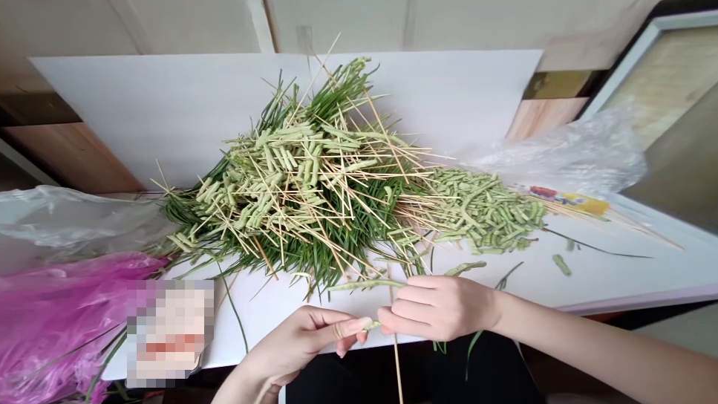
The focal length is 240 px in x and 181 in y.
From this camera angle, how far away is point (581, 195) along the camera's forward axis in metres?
0.61

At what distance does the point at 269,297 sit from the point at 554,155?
672 millimetres

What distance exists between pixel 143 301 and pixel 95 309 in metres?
0.07

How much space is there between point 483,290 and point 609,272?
32.3 cm

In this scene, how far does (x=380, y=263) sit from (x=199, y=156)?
1.46 metres

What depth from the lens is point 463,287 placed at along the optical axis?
20.6 cm

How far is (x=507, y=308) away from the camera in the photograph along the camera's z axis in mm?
213

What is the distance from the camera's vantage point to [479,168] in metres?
0.63

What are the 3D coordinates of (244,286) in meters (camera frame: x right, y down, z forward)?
(-0.184, 0.182, 0.351)

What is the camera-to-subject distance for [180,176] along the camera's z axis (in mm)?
1397

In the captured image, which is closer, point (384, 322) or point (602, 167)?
point (384, 322)

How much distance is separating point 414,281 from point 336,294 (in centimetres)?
17.0

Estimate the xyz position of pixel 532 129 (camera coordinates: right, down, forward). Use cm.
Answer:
(48.0, -25.8, 72.3)

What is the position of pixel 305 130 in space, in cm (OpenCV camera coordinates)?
(-9.4, -15.9, 43.6)

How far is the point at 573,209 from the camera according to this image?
21.66 inches

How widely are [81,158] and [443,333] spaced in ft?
3.06

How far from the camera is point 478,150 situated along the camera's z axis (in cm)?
68.3

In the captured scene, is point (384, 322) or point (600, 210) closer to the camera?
point (384, 322)

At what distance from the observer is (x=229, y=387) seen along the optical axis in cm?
16.6

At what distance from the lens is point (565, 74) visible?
0.73 m
